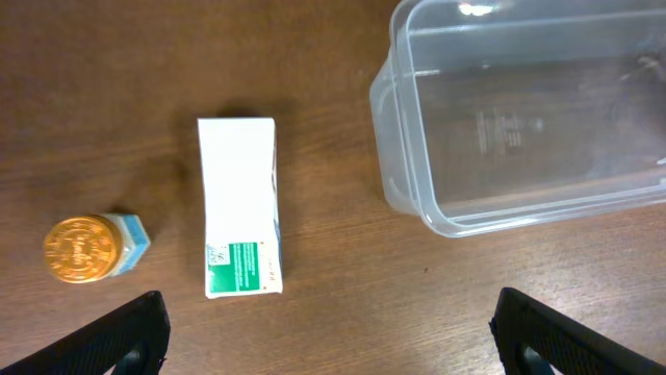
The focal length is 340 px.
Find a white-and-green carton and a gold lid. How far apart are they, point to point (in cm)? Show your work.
White-and-green carton: pixel (236, 140), depth ≈ 22.8 cm
Gold lid: pixel (84, 240), depth ≈ 19.2 cm
Gap in the image plane ≈ 9.9 cm
Depth gap = 22.8 − 19.2 = 3.6 cm
Total distance = √(gap in the image plane² + depth gap²) = √(9.9² + 3.6²) = 10.5 cm
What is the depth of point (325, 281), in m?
0.263
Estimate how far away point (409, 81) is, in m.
0.179
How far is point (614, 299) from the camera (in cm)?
30.1
